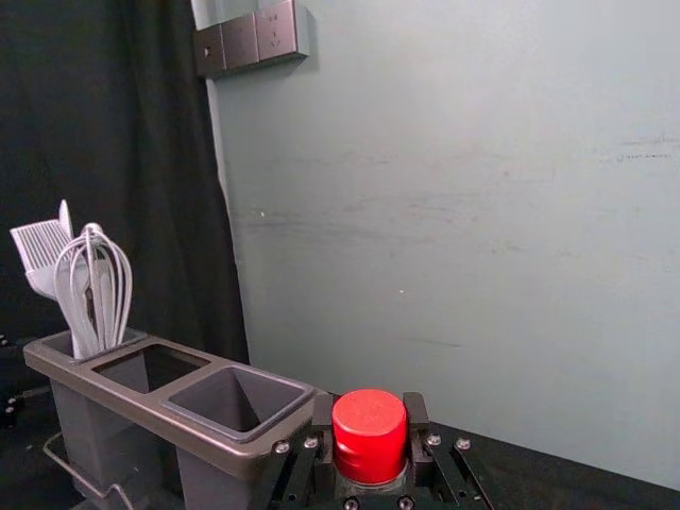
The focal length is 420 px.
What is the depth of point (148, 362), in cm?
28.8
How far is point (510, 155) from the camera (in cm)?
63.0
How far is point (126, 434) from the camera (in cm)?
29.3
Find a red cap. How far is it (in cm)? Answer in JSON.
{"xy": [364, 445], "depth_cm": 13.8}
